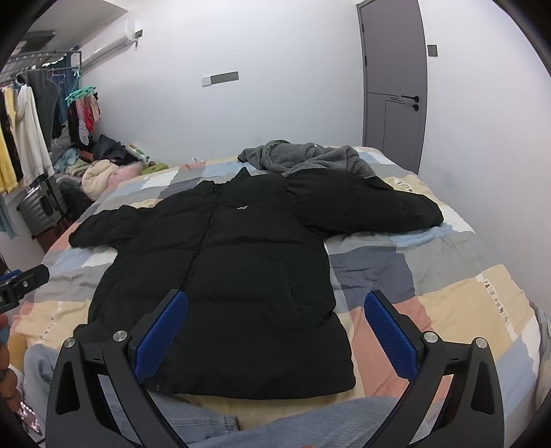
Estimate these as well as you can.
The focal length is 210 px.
Between the grey door and the spot at pixel (274, 240), which is at greater depth? Answer "n/a" if you can't see it. Answer: That's the grey door.
How far away does the spot at pixel (291, 394) sit from the point where this was shot? Answer: 212 mm.
